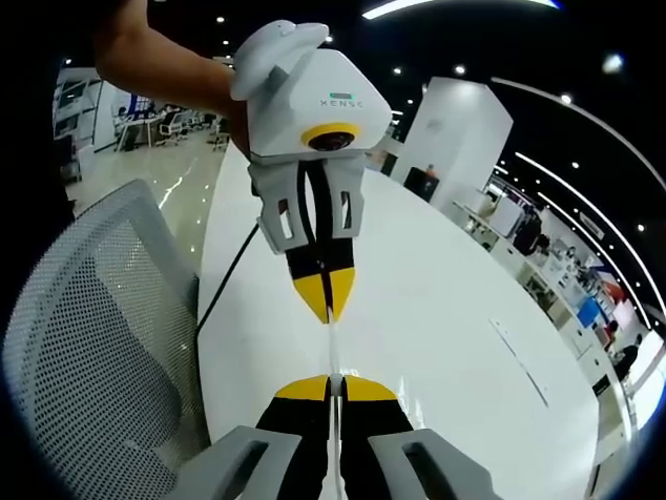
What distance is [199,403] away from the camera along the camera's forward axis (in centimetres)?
15.0

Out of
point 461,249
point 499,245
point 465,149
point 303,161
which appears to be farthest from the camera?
point 465,149

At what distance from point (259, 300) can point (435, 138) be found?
289.1 cm

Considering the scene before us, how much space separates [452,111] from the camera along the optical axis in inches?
80.76

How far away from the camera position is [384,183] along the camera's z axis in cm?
137.8

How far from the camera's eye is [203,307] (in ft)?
0.79

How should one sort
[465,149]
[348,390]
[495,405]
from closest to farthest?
[348,390] < [495,405] < [465,149]

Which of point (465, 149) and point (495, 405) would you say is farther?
point (465, 149)

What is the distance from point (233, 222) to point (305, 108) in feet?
1.26

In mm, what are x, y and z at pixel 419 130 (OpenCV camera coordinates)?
(1173, -1658, 2552)

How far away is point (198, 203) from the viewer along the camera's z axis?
2056 millimetres

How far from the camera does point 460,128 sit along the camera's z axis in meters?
1.99

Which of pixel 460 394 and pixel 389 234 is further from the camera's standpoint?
pixel 389 234

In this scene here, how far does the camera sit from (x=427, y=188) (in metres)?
2.38

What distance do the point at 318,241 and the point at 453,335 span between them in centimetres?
33.7

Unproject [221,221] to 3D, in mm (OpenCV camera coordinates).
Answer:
(-228, -62, 410)

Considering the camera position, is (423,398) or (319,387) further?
(423,398)

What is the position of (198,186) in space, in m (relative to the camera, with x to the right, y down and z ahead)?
(-1.711, -0.838, 2.359)

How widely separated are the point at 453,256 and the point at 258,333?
27.13 inches

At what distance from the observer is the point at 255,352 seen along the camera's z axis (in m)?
0.22

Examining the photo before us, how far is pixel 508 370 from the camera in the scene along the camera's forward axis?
30.0 centimetres

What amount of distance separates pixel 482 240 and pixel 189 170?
14.312 feet

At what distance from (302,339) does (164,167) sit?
3.82 metres
